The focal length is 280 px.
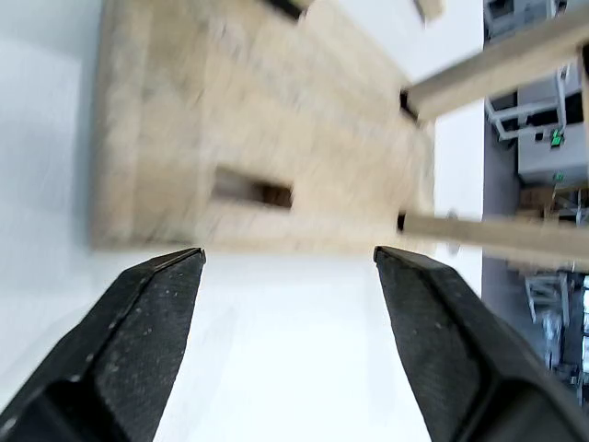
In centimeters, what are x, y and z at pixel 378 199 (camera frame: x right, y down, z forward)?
(5.8, -2.6, 18.4)

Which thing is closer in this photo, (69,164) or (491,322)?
(491,322)

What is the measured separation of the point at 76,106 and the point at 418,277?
11.3 centimetres

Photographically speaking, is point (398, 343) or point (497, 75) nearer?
point (398, 343)

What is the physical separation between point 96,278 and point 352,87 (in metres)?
0.163

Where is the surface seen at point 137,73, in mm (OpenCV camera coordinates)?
(-49, -53, 89)

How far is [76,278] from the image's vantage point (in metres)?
0.090

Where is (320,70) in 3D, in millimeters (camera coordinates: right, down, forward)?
(15, -88, 146)

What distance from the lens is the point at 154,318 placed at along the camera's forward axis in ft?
0.217

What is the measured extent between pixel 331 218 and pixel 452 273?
8.6cm

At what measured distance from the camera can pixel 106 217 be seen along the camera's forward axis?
0.088m

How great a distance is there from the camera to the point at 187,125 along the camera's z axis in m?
0.096

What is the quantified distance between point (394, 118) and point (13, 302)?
22.6cm

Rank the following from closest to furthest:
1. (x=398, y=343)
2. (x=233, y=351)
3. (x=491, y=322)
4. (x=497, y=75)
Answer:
(x=491, y=322) → (x=398, y=343) → (x=233, y=351) → (x=497, y=75)

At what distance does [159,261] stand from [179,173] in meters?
0.033

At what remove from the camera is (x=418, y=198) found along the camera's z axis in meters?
0.224

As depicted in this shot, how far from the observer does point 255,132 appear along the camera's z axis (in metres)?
0.115

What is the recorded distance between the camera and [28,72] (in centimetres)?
8.2

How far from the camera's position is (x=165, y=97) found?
0.092 metres

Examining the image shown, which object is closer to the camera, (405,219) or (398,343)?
(398,343)

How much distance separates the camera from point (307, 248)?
13.8cm

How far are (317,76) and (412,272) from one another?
0.118 m

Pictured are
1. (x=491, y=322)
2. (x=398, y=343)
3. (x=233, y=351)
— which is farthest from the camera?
(x=233, y=351)
